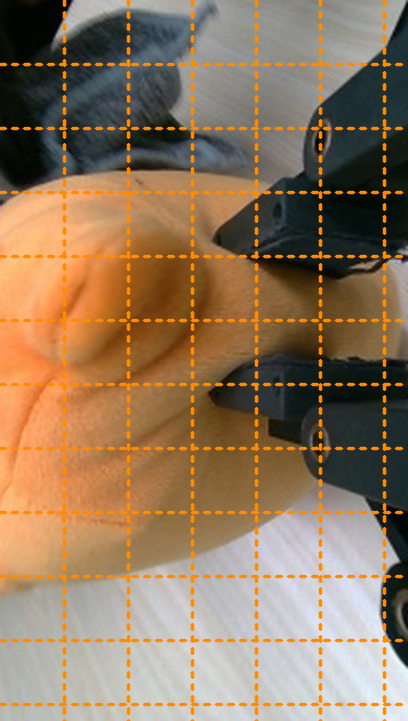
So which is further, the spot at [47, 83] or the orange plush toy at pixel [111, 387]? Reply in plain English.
In this photo, of the spot at [47, 83] and the orange plush toy at pixel [111, 387], the more distant one is the spot at [47, 83].

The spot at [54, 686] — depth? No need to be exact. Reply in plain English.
The estimated depth of the spot at [54, 686] from the camera is 11 inches.

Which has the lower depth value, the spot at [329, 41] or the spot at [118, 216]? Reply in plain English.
Between the spot at [329, 41] and the spot at [118, 216], the lens is nearest to the spot at [118, 216].

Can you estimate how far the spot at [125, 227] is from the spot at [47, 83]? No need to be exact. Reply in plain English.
The distance from the spot at [47, 83] to the spot at [125, 227] is 4 inches.

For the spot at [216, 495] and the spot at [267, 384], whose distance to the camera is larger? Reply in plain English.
Out of the spot at [216, 495] and the spot at [267, 384], the one further from the camera is the spot at [216, 495].

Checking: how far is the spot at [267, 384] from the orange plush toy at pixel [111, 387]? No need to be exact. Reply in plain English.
Between the spot at [267, 384] and the orange plush toy at pixel [111, 387], the distance is 1 inch.

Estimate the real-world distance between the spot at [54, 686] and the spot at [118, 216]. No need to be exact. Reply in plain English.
The straight-line distance between the spot at [54, 686] and the spot at [118, 216] is 12 inches.

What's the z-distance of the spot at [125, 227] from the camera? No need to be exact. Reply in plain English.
The spot at [125, 227] appears at a camera distance of 3 inches.

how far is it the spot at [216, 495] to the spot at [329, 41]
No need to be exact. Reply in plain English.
The actual distance between the spot at [216, 495] and the spot at [329, 41] is close to 9 inches.

